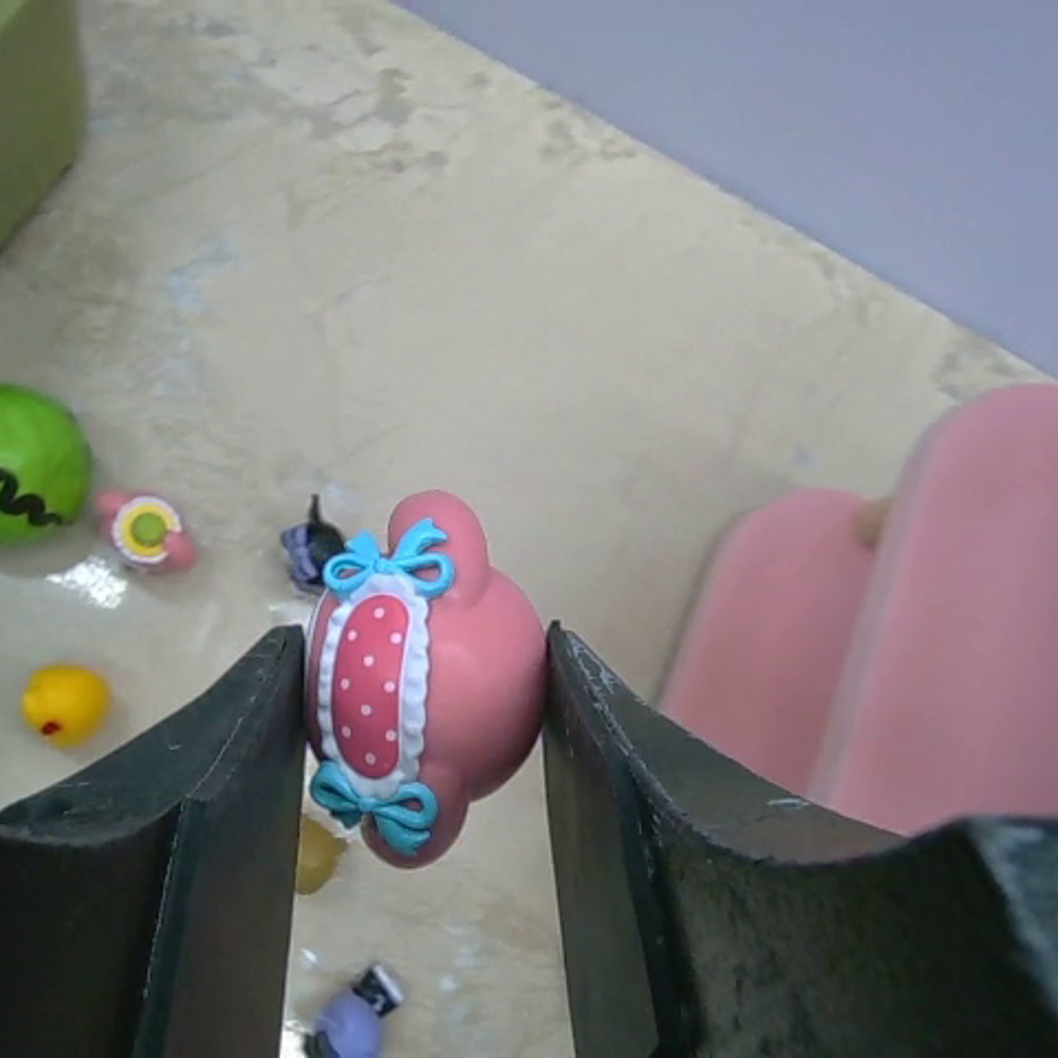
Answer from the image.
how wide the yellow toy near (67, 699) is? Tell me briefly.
The yellow toy near (67, 699) is approximately 3.8 centimetres in width.
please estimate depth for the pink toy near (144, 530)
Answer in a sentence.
From where the picture was taken, the pink toy near (144, 530) is about 43.1 centimetres away.
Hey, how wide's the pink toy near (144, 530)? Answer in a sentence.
The true width of the pink toy near (144, 530) is 3.9 centimetres.
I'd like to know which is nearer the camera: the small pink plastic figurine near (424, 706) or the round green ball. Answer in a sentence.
Depth-wise, of the small pink plastic figurine near (424, 706) and the round green ball, the nearer is the small pink plastic figurine.
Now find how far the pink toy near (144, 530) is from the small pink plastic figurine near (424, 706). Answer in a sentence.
The 3D distance between the small pink plastic figurine near (424, 706) and the pink toy near (144, 530) comes to 34.2 centimetres.
